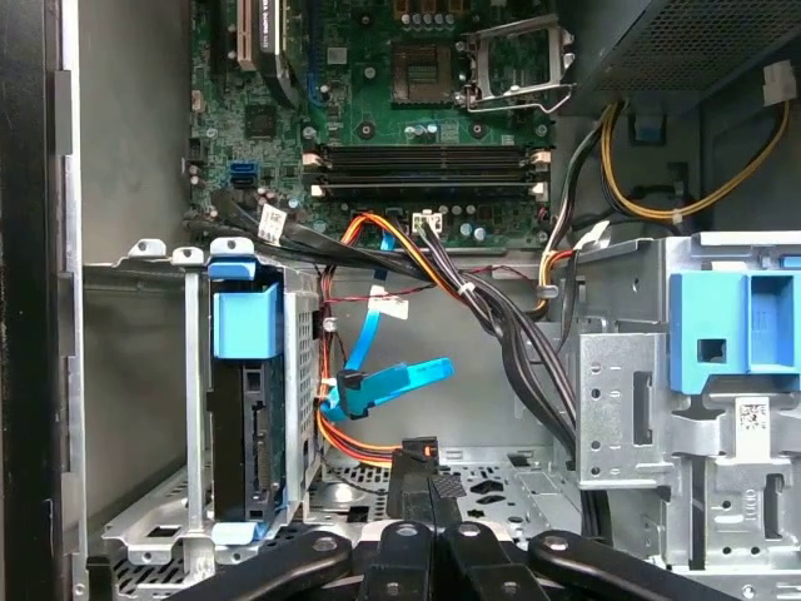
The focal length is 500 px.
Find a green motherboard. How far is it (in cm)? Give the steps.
Location: (377, 137)
Edge pixels: (192, 124), (552, 124)
Size in pixels = 552 - 192 = 360 px
Physical size: about 24.4 cm
Distance from the camera = focal length * physical size / size in pixels = 500 * 24.4 / 360 = 33.9 cm
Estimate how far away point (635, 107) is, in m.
0.328
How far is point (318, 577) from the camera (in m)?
0.098
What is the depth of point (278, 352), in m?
0.211
